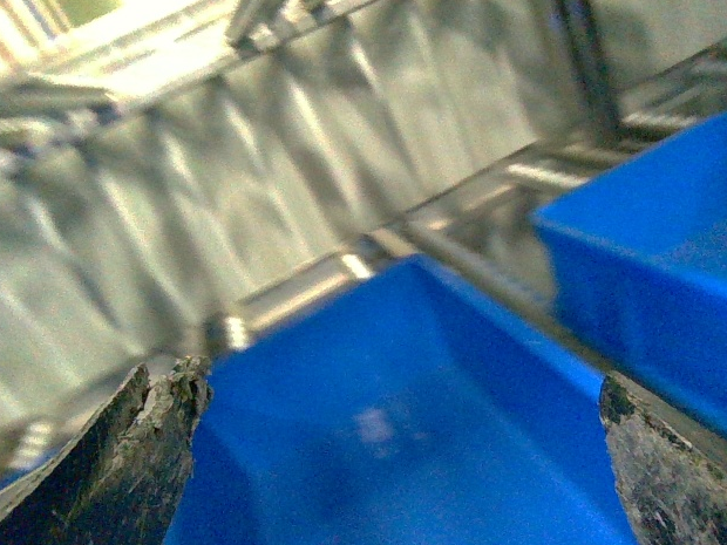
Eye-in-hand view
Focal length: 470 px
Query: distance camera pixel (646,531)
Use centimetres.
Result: 8.3 centimetres.
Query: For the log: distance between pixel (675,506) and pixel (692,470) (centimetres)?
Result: 0.8 centimetres.
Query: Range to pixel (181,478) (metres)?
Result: 0.088 metres.
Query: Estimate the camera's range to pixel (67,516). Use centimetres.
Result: 6.2 centimetres.
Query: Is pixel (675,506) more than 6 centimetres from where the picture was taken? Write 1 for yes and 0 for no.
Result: 1
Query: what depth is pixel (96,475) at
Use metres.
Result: 0.069 metres.
